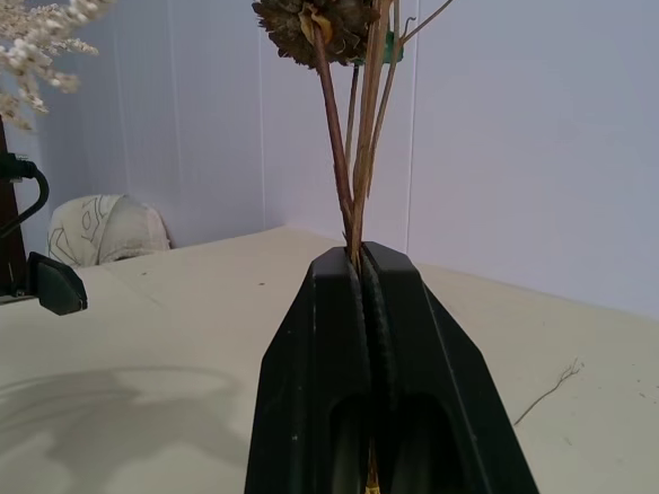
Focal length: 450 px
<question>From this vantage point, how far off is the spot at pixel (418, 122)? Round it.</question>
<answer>approx. 72 cm</answer>
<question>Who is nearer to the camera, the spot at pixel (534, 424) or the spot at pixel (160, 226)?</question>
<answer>the spot at pixel (534, 424)</answer>
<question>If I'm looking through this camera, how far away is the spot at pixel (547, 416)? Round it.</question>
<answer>approx. 38 cm</answer>
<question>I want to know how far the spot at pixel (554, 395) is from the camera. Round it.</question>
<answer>approx. 41 cm</answer>
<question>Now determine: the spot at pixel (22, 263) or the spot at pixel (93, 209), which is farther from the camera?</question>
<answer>the spot at pixel (93, 209)</answer>
